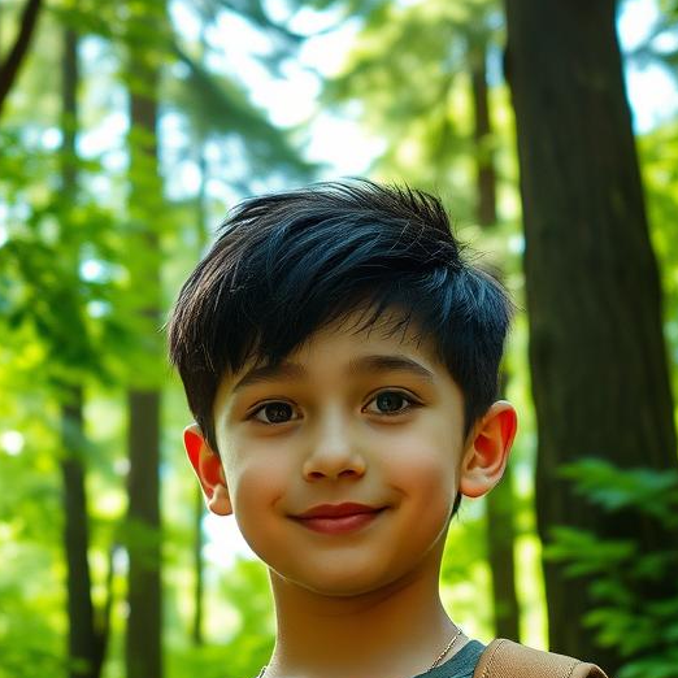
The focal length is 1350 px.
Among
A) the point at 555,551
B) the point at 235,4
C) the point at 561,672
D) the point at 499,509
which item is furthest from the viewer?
the point at 235,4

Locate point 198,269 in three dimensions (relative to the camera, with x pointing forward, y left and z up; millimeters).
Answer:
(1936, 201, 98)

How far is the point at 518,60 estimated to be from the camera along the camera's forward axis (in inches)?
253

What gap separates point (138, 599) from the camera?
43.5 ft

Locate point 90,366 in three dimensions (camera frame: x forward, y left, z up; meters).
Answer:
(8.04, 1.48, -0.17)

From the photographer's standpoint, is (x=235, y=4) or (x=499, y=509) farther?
(x=235, y=4)

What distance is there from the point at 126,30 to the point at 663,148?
676 centimetres

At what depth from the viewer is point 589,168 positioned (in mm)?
6115

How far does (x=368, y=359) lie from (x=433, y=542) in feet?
0.80

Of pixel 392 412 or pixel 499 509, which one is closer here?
pixel 392 412

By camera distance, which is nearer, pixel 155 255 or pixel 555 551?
pixel 555 551

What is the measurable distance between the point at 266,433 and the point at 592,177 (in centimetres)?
462

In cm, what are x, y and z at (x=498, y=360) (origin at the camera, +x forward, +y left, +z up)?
(185, -22, -3)

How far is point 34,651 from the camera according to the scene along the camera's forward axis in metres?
11.9

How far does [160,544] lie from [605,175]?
7.84 m

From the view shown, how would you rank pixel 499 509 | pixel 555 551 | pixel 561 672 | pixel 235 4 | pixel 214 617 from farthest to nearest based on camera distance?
pixel 214 617
pixel 235 4
pixel 499 509
pixel 555 551
pixel 561 672

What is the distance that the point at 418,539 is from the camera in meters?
1.66

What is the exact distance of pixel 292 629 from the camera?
176 cm

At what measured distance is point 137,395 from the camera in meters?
14.1

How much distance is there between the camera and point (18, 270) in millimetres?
7699

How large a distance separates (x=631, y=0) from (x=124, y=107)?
238 inches

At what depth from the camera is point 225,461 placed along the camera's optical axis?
1767 millimetres

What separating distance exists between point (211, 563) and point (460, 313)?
18.2 m
